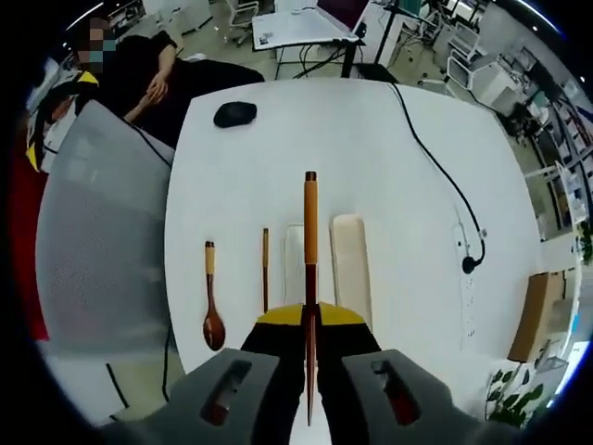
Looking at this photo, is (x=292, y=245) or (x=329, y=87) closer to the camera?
(x=292, y=245)

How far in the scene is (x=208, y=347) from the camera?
252 millimetres

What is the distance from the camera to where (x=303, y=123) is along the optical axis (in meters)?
0.38

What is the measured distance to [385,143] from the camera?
0.38 m

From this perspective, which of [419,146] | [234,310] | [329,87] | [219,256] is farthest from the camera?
[329,87]

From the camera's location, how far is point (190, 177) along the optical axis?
34.0 cm

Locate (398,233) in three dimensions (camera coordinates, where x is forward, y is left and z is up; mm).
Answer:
(323, -165, -29)

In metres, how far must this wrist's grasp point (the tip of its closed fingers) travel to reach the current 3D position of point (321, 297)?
0.17

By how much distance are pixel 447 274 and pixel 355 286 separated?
0.665 ft

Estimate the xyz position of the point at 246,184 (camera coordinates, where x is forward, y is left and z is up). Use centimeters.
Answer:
(33.9, 10.8, 5.9)

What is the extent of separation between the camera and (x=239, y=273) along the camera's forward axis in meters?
0.29

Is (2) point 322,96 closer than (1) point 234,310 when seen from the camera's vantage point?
No

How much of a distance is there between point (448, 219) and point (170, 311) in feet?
1.91

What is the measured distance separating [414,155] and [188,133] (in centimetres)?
52.3

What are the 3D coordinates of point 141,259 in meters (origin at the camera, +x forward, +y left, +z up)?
(0.277, 0.324, -0.083)

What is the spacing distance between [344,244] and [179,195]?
324mm

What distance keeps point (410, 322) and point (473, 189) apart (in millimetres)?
361

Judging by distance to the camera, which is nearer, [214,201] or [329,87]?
[214,201]

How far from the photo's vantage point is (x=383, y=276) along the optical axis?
300mm

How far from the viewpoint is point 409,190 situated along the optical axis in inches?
13.72

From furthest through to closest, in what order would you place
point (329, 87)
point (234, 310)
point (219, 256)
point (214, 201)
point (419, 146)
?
point (329, 87), point (419, 146), point (214, 201), point (219, 256), point (234, 310)

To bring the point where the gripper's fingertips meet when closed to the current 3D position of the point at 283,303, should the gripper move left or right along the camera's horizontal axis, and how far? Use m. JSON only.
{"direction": "left", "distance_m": 0.046}

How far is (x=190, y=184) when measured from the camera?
336 mm

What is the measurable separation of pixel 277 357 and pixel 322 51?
91.91 inches

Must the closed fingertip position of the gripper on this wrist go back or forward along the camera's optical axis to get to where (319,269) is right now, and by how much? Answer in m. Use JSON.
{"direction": "forward", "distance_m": 0.171}

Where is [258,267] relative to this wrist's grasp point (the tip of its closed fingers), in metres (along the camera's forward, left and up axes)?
(0.170, 0.086, -0.025)

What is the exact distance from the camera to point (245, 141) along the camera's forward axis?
366 mm
